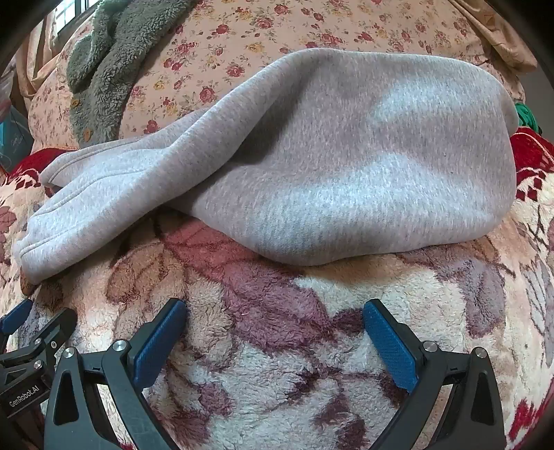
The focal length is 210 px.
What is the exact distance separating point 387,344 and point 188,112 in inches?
14.82

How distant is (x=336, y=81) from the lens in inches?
5.59

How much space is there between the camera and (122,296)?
4.45 inches

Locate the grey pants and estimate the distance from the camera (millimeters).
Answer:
(346, 166), 149 millimeters

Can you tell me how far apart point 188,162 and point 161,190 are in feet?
0.08

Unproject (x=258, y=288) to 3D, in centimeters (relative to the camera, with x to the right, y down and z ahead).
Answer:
(-0.9, 2.8, 11.6)

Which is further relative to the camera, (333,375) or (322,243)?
(322,243)

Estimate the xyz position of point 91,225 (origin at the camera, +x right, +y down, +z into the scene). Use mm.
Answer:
(-116, -9, 98)

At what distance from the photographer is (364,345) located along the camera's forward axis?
9.0 centimetres

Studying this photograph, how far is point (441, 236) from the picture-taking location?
10.8 cm

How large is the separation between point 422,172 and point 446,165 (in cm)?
2.9

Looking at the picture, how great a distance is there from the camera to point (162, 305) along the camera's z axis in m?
0.11

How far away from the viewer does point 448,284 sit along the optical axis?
10.0 centimetres

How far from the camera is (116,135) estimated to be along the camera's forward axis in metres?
0.28

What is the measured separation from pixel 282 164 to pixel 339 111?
0.07 metres

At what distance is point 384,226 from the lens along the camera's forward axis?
0.356ft

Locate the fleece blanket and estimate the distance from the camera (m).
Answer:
(277, 364), 0.088 m

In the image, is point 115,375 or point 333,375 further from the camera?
point 333,375
